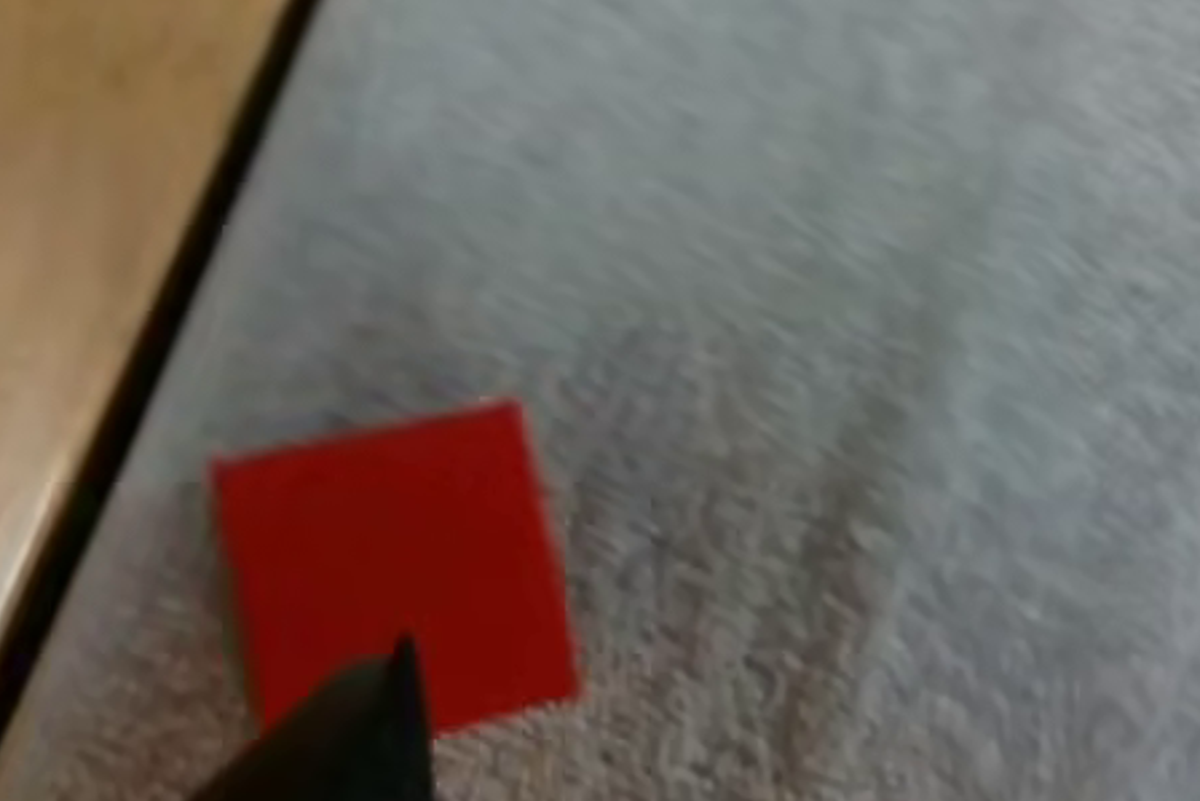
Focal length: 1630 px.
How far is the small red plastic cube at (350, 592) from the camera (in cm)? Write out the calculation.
Physical size ≈ 3.1 cm
Endpoints: (240, 616), (552, 550)
Size in pixels = √((552 − 240)² + (616 − 550)²) = 319 px
Depth = focal length × physical size ÷ size in pixels = 1630 × 3.1 ÷ 319 = 15.8 cm
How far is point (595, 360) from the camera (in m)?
0.25
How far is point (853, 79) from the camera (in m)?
0.27
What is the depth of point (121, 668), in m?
0.22
